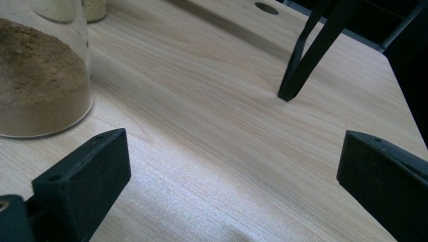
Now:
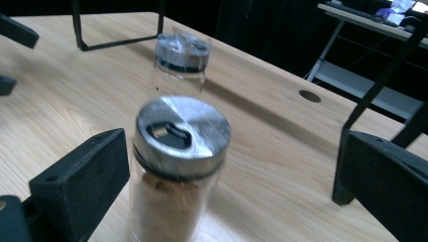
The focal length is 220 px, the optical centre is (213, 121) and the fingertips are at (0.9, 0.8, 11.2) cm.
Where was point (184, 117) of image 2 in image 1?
out of view
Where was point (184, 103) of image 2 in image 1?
out of view
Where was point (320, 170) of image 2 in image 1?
[268, 70]
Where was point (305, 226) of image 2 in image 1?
[241, 117]
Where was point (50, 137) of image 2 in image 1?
out of view
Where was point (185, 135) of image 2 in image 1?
out of view
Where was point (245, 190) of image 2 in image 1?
[169, 80]
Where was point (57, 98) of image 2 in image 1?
out of view
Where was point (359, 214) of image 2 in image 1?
[307, 109]
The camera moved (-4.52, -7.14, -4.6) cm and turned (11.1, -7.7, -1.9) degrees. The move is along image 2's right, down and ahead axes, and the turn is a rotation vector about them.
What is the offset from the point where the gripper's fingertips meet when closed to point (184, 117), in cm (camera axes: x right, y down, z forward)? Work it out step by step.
Match in image 1: out of view, so can't triangulate
Estimated depth ~ 12.8 cm
Right of the camera = (x - centre x) * depth / focal length = (184 - 213) * 12.8 / 220 = -1.7 cm
Down from the camera = (y - centre y) * depth / focal length = (117 - 121) * 12.8 / 220 = -0.2 cm
From the fingertips = (right, down, depth) - fingertips = (-1.7, -0.2, 12.8) - (0.9, 0.8, 11.2) = (-2.6, -1.0, 1.6) cm
If I closed now, would that point be between the fingertips? no
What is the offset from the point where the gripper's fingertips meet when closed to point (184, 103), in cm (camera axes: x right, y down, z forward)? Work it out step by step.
Match in image 1: out of view, so can't triangulate
Estimated depth ~ 13.8 cm
Right of the camera = (x - centre x) * depth / focal length = (184 - 213) * 13.8 / 220 = -1.8 cm
Down from the camera = (y - centre y) * depth / focal length = (103 - 121) * 13.8 / 220 = -1.1 cm
From the fingertips = (right, down, depth) - fingertips = (-1.8, -1.1, 13.8) - (0.9, 0.8, 11.2) = (-2.7, -1.9, 2.6) cm
If I closed now, would that point be between the fingertips? no
